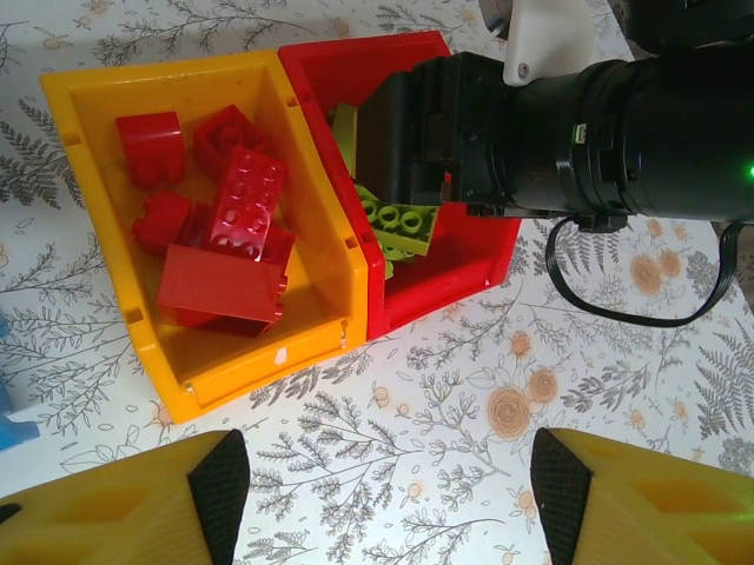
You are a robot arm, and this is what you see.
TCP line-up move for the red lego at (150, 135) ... Left: 13.1 cm, up: 3.5 cm
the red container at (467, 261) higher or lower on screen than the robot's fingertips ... Higher
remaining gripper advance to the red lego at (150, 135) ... 19.4 cm
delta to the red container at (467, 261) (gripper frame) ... Right: 6.3 cm, down: 6.6 cm, forward: 25.3 cm
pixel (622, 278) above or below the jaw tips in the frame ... Above
